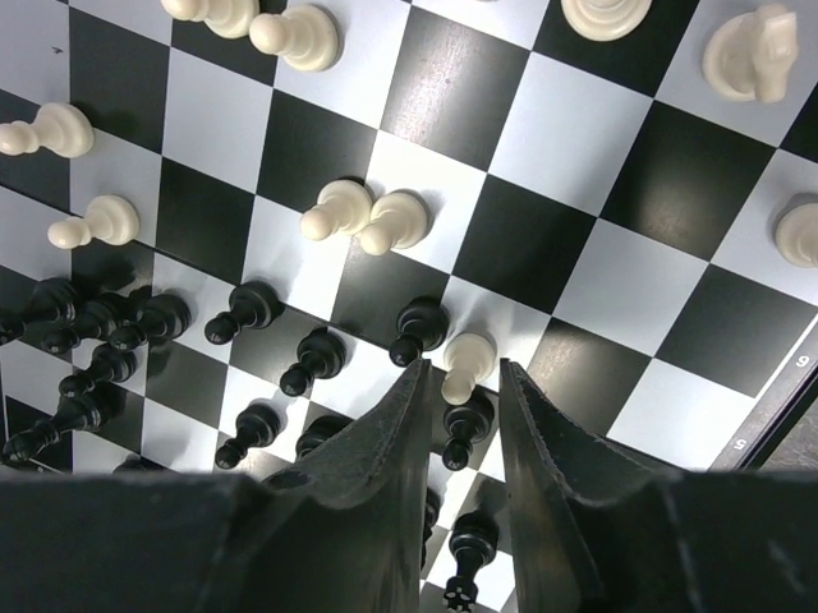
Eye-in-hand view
<question>If a crop box centered on the white pawn near <58, 130> were slid until it was centered on the tiny cream-white pawn near <468, 351>, would it slide left or right? Return JSON.</question>
<answer>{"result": "right"}</answer>
<question>Suppose the white pawn near <58, 130> is moved to where the tiny cream-white pawn near <468, 351> now sits. Which way does it go in the image, left or right? Return JSON.</question>
<answer>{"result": "right"}</answer>
